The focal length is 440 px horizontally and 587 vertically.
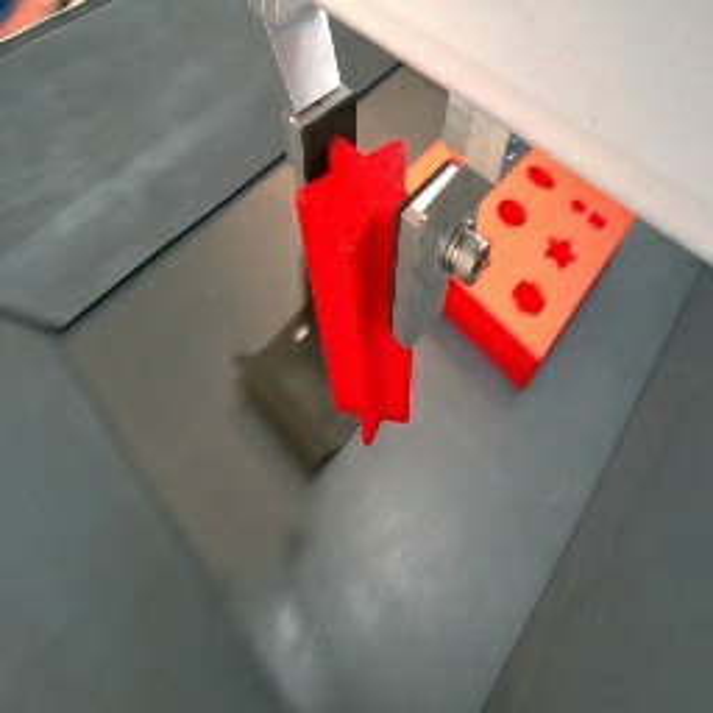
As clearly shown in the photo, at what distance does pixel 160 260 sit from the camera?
1.744 feet

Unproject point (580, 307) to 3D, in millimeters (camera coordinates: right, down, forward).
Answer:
(284, -45, 528)

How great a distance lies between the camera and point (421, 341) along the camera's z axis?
19.70 inches

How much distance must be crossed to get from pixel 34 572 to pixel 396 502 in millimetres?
294

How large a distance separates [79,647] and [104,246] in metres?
0.336

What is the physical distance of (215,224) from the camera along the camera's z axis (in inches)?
21.97

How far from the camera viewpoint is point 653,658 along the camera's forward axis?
1.010 ft

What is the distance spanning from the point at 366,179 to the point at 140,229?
0.471 metres

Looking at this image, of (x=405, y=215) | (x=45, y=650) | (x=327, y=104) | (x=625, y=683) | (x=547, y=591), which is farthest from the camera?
(x=547, y=591)

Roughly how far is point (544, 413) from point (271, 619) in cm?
32.0

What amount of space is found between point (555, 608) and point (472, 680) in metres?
0.086

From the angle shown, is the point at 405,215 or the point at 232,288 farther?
the point at 232,288

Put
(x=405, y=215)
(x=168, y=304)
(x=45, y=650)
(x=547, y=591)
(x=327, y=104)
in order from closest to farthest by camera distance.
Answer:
(x=405, y=215), (x=327, y=104), (x=45, y=650), (x=547, y=591), (x=168, y=304)

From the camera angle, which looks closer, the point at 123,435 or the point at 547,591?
the point at 547,591

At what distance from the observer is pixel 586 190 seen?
21.27 inches

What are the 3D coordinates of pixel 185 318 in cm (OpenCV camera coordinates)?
(-18.8, -3.2, 49.8)

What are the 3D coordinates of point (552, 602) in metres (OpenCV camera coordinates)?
(0.179, 0.162, 0.377)

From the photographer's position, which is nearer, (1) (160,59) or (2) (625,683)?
(2) (625,683)

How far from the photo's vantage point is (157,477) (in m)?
0.423

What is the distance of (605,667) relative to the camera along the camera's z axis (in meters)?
0.320

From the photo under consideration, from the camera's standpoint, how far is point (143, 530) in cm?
37.5

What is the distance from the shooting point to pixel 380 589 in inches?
15.39

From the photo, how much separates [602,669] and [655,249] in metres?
0.438
